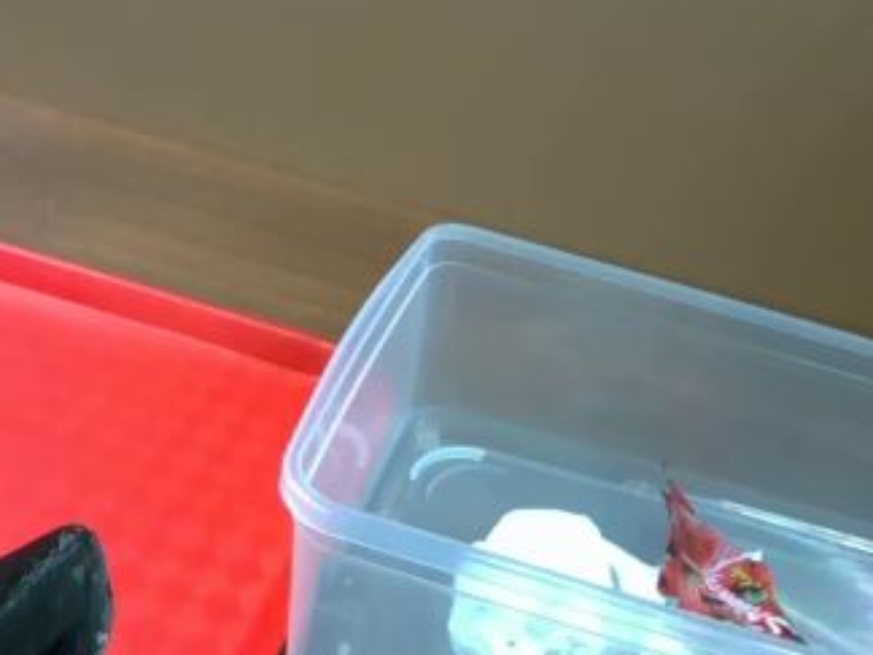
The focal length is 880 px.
Lining my fingers up with the tub at (300, 475) takes a sideways move of 2.3 in to the left.
The gripper's remaining advance to be level with the tub at (300, 475) is 4.1 in.
